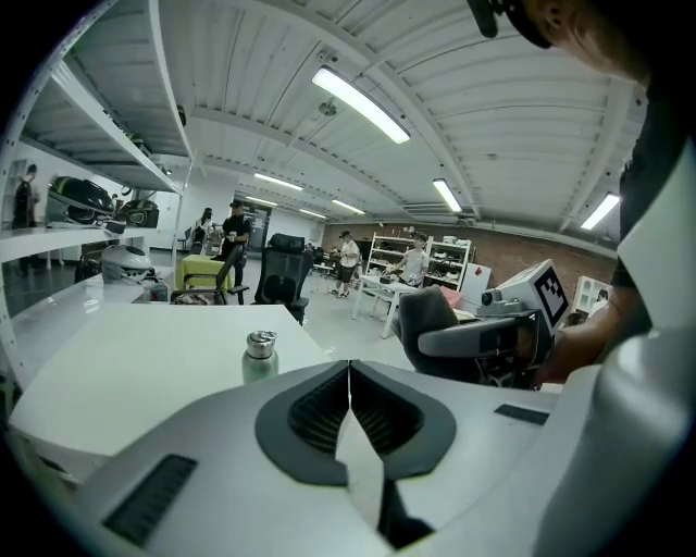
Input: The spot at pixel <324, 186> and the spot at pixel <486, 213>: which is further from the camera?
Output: spot at pixel <324, 186>
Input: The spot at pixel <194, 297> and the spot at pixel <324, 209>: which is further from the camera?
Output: spot at pixel <324, 209>
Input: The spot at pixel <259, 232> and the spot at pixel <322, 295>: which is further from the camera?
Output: spot at pixel <259, 232>
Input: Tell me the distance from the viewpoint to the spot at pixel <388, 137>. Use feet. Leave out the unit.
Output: 6.5
